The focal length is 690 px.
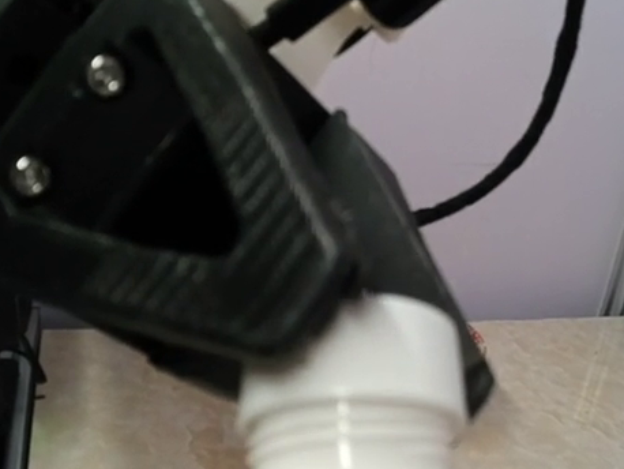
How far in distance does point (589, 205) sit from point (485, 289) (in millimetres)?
176

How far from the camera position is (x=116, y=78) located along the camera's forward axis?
0.369ft

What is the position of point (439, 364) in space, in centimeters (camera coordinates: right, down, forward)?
(1.5, 1.5, 7.9)

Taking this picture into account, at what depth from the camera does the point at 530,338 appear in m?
0.763

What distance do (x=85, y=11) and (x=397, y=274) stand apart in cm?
8.1

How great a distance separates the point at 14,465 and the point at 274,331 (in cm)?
44.6

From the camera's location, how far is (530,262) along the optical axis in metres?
0.852

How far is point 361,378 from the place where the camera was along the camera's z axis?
73 mm

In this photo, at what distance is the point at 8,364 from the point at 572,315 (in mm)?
710

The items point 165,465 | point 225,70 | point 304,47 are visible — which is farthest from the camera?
point 165,465

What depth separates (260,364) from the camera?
7.8cm

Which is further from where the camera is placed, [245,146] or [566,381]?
[566,381]

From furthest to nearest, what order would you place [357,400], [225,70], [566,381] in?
1. [566,381]
2. [225,70]
3. [357,400]

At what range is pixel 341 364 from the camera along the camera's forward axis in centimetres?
7.4

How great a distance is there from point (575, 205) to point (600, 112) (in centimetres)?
12.1

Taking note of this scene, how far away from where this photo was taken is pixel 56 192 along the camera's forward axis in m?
0.115

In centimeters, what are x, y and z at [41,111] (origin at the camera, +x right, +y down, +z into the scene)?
(-4.6, -2.1, 11.4)

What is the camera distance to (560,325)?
812mm

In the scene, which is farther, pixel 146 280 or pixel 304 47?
pixel 304 47

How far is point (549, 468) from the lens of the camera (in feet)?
1.730

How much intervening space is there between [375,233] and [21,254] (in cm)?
6.0

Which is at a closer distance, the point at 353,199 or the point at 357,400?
the point at 357,400

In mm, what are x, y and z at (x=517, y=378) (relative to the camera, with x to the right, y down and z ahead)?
(205, 144, 669)
